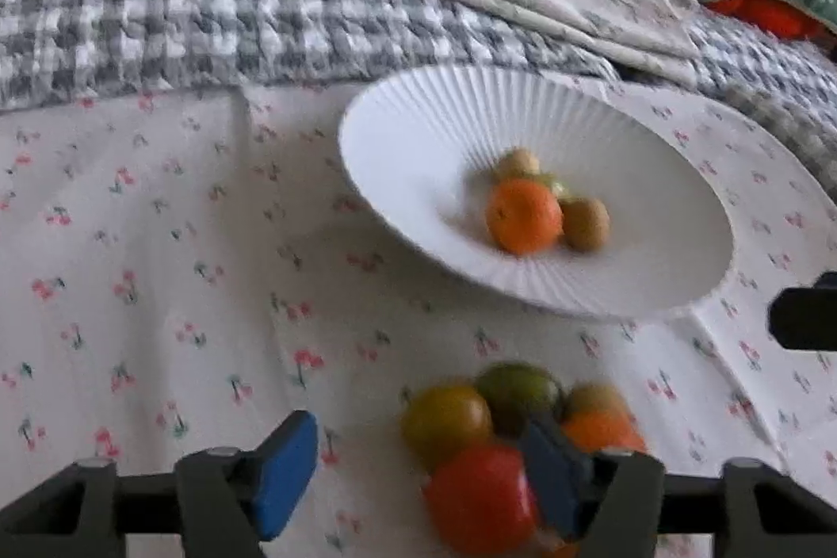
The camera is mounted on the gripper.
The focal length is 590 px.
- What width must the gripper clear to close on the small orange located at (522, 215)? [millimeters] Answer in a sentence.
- The span of the small orange located at (522, 215) from edge to edge is 36 mm.
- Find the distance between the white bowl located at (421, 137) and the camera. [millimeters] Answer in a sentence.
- From where the picture was taken, the white bowl located at (421, 137) is about 318 mm away.
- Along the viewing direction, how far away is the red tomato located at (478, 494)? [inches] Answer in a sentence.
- In camera coordinates, the red tomato located at (478, 494) has a depth of 7.0 in.
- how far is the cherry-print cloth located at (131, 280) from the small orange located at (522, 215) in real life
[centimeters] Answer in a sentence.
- As the crow flies, the small orange located at (522, 215) to the cherry-print cloth located at (131, 280) is 18.0 cm.
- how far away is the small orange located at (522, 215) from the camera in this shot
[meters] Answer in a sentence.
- Relative to the camera, the small orange located at (522, 215) sits at a depth of 0.268 m.
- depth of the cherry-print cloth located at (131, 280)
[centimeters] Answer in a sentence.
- Seen from the camera, the cherry-print cloth located at (131, 280) lies at a depth of 24.0 cm.
